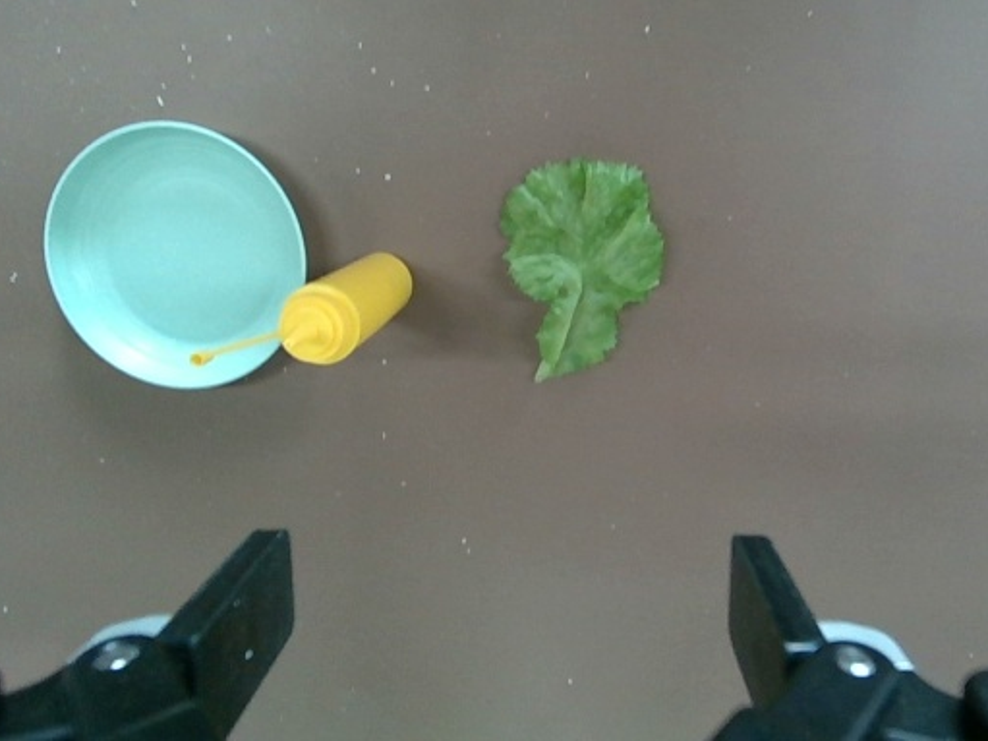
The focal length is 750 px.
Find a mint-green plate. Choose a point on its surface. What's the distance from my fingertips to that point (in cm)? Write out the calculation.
Where the fingertips would meet: at (518, 552), depth ≈ 16.4 cm
Mint-green plate: at (173, 246), depth ≈ 56.9 cm
Ahead = object depth - fingertip depth = 56.9 - 16.4 = 40.5 cm
Right of the fingertips ≈ -29.1 cm
Down from the fingertips ≈ -8.5 cm
Total distance = √(ahead² + right² + down²) = √(40.5² + (-29.1)² + (-8.5)²) = 50.6 cm
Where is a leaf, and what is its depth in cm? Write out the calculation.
Location: (586, 246)
Edge pixels: (561, 163), (610, 350)
Apparent size = √((610 - 561)² + (350 - 163)²) = 193 px
Actual size ≈ 14.4 cm
Distance = focal length · actual size / apparent size = 750 · 14.4 / 193 = 56.0 cm
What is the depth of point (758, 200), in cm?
54.7
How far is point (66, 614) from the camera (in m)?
0.635
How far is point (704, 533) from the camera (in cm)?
59.3
